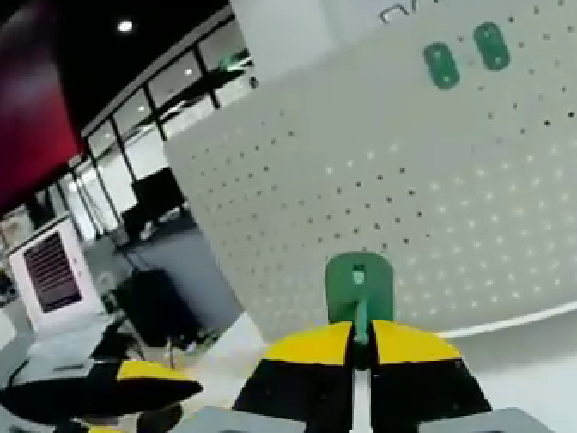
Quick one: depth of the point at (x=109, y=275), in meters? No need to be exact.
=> 4.67 m
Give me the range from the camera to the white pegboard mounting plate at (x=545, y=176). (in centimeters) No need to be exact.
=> 28 cm
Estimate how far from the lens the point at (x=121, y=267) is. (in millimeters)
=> 2890 mm
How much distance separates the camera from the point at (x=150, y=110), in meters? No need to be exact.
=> 4.48 m
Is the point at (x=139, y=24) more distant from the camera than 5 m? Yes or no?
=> no
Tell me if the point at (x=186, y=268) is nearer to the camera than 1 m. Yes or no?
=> no
